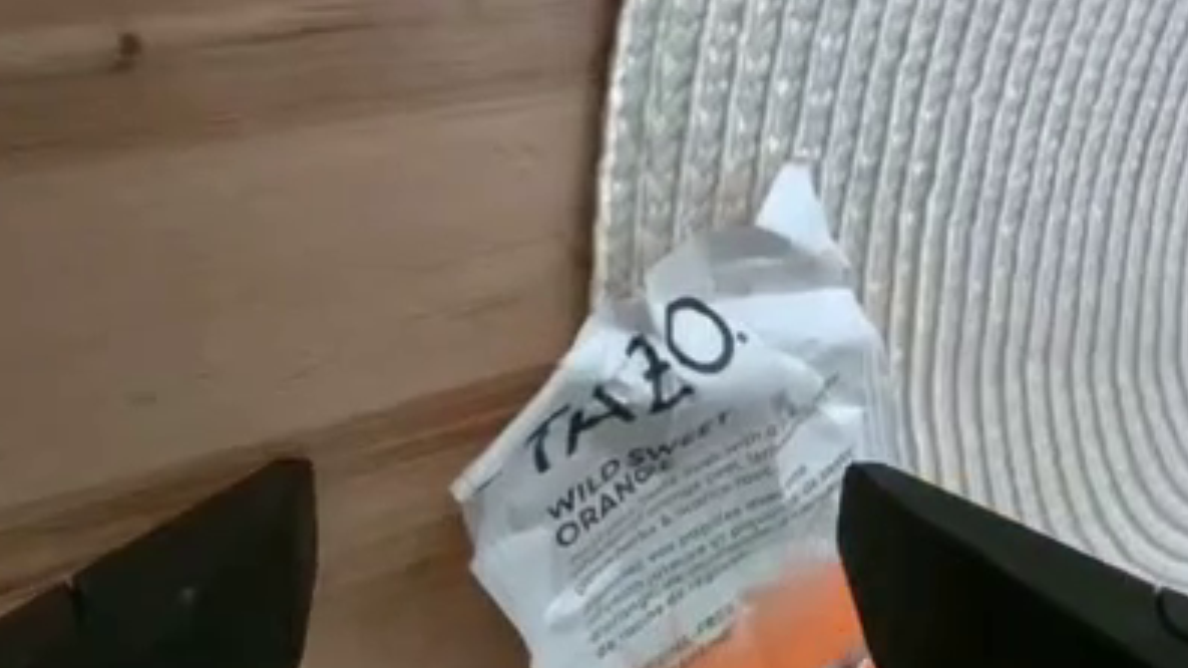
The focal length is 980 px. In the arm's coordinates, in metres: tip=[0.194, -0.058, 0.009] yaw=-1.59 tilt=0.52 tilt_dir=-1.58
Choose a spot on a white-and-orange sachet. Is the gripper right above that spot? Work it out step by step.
White-and-orange sachet: pixel (669, 531)
Going straight down, the gripper lands at: (569, 491)
Offset right in the picture ≈ 0.014 m
Offset up in the picture ≈ -0.009 m
Picture right, in the arm's axes = (cos(yaw), sin(yaw)) = (cos(-1.59), sin(-1.59)) = (-0.019, -1.000)
Picture up, in the arm's axes = (-sin(yaw), cos(yaw)) = (1.000, -0.019)
Move = offset right × picture right + offset up × picture up = 0.014 × (-0.019, -1.000) + (-0.009) × (1.000, -0.019) = (-0.009, -0.014) m
New position = tip + move = (0.194, -0.058) + (-0.009, -0.014) = (0.185, -0.072) m
Distance to move = √((-0.009)² + (-0.014)²) = 0.017 m
Lined up (within 0.02 m)? 0.017 < 0.02, so yes
